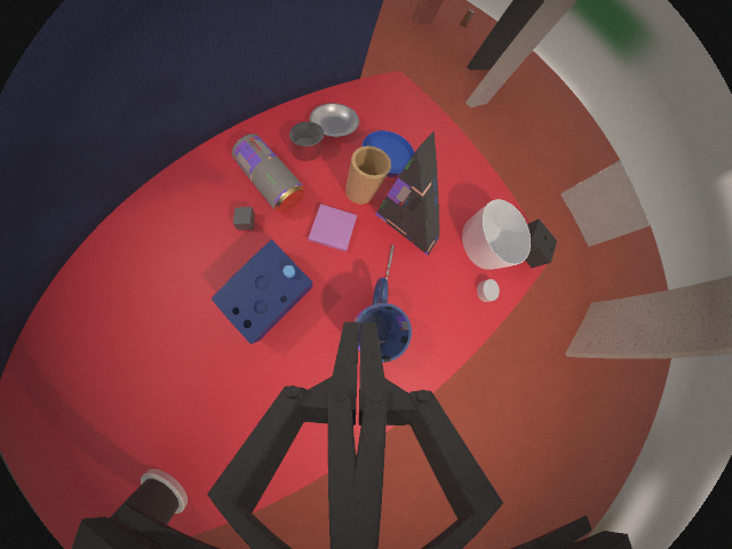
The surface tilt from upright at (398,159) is 90°.
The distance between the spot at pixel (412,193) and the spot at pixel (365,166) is 4.1 in.
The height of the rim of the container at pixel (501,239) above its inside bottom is 2.4 in.
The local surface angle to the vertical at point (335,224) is 90°.
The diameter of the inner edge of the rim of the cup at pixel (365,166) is 1.7 in.
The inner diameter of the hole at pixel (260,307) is 0.7 in.
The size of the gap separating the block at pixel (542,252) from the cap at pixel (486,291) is 4.1 in.
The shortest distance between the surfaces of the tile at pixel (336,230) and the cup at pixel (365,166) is 0.9 in.
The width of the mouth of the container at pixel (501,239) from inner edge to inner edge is 4.3 in.
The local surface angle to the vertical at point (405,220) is 0°.
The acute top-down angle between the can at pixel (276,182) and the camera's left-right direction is 48°.
